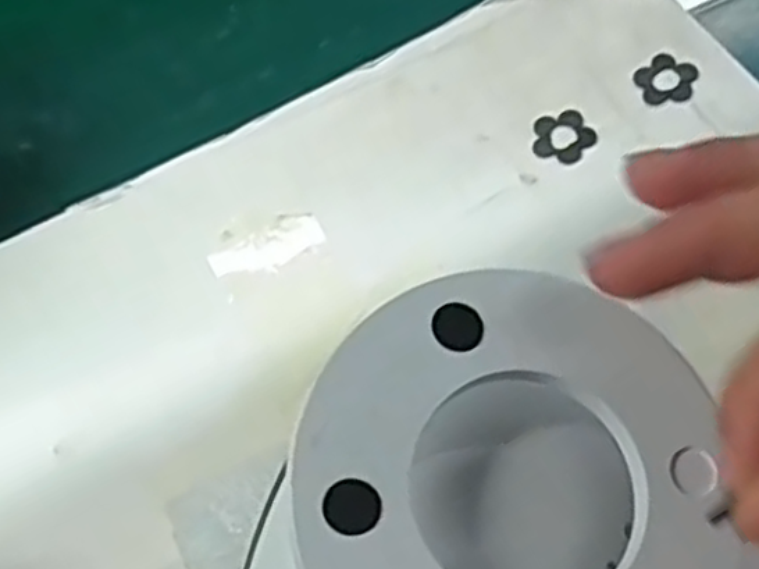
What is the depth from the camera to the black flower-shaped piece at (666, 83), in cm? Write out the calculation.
Opposite edges: (632, 77), (699, 77)
True size parallel to the image plane ≈ 2.9 cm
Apparent size = 699 - 632 = 67 px
Focal length ≈ 970 px
Distance = focal length · true size / apparent size = 970 · 2.9 / 67 = 42.0 cm
